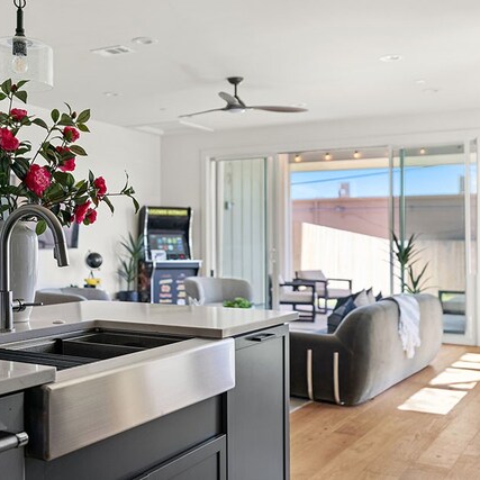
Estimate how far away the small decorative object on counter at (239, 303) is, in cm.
565.2
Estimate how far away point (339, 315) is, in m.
5.14
